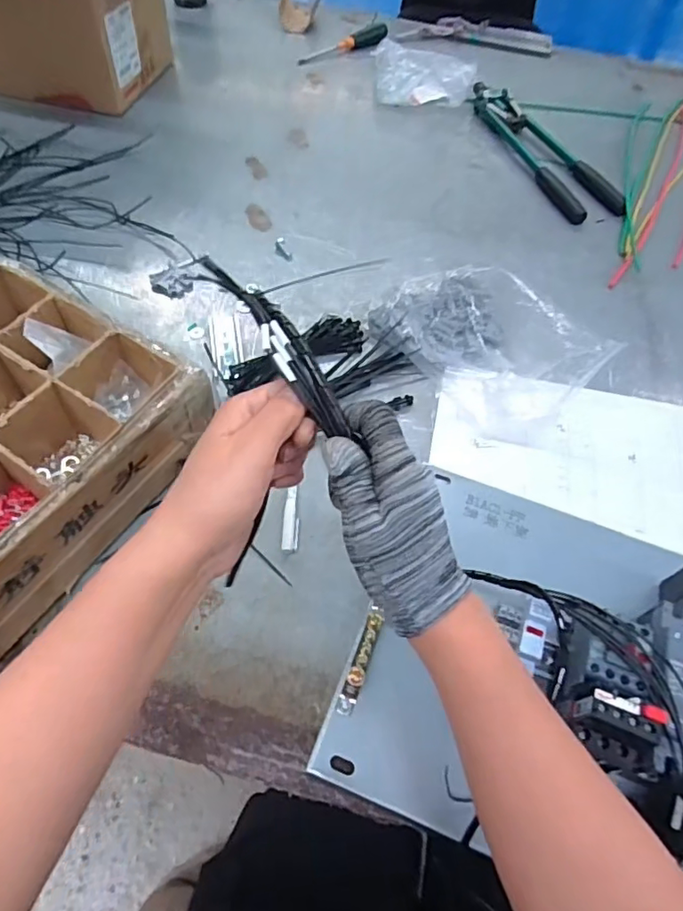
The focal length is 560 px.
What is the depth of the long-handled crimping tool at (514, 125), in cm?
95.0
